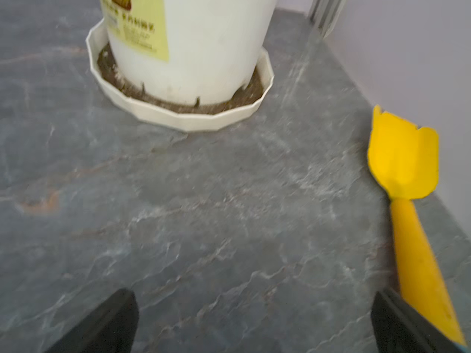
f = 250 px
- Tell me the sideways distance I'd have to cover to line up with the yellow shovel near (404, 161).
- right by 14.1 centimeters
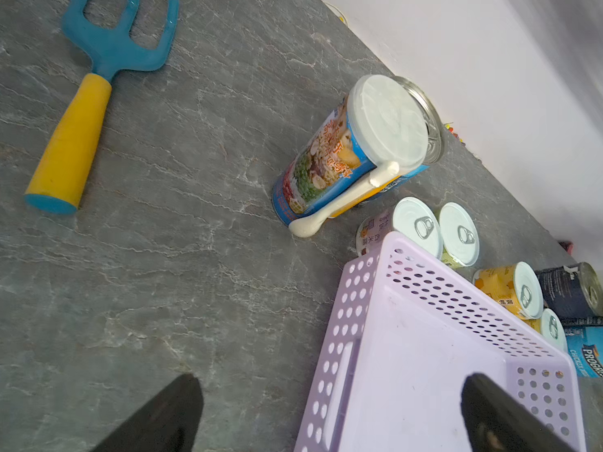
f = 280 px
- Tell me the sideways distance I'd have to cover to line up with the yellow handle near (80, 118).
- left by 17.5 centimeters
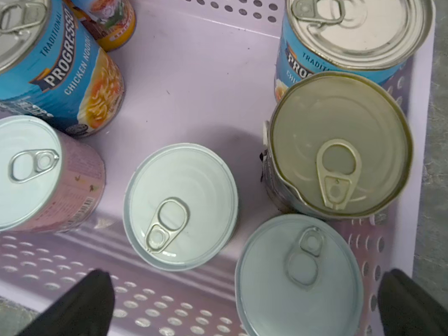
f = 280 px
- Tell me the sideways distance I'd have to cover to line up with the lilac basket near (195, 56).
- left by 5.0 centimeters
